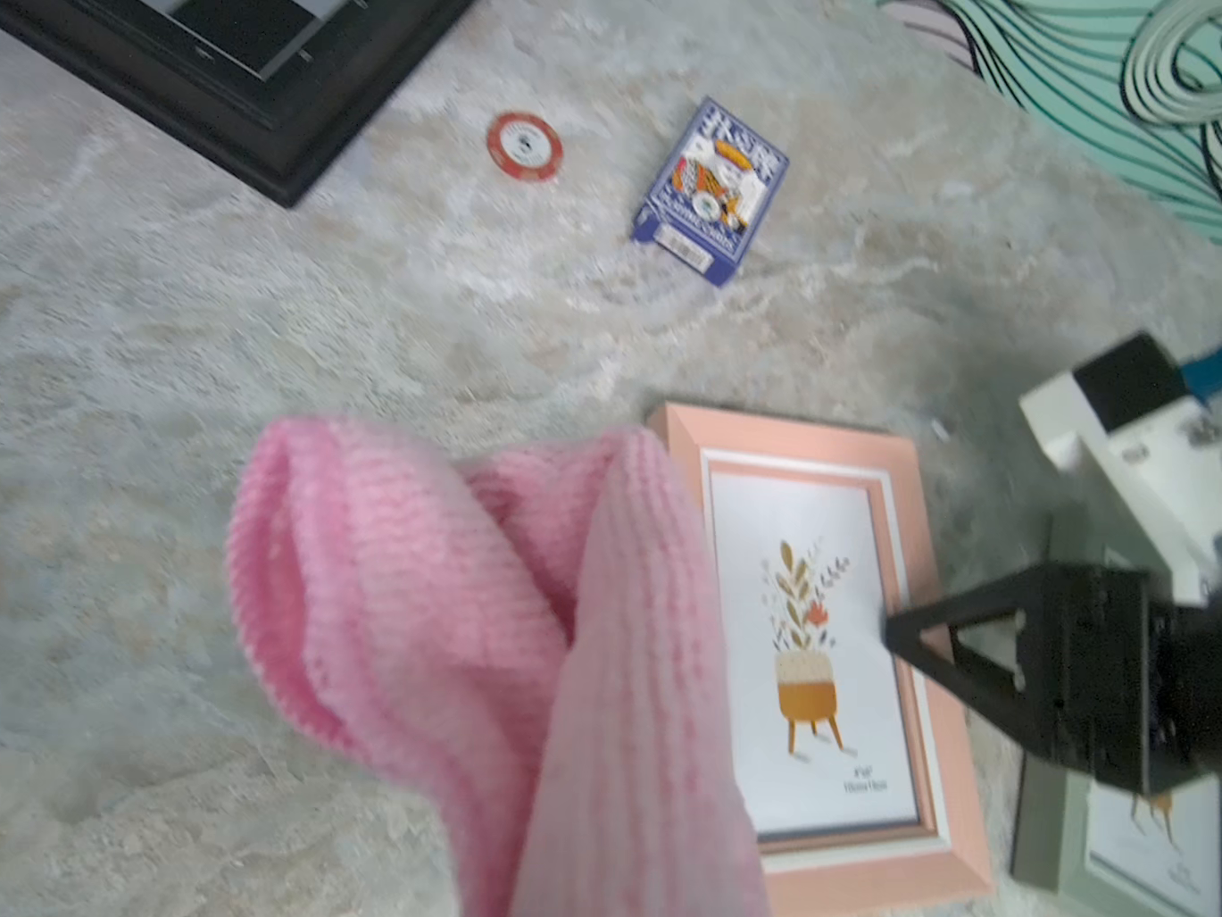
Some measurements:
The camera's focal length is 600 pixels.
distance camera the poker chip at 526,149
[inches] About 12.1in from the camera.
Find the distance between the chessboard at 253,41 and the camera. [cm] 24.1cm.
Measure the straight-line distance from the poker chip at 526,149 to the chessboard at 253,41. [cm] Just about 12.3cm.
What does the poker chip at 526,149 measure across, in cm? roughly 3.8cm
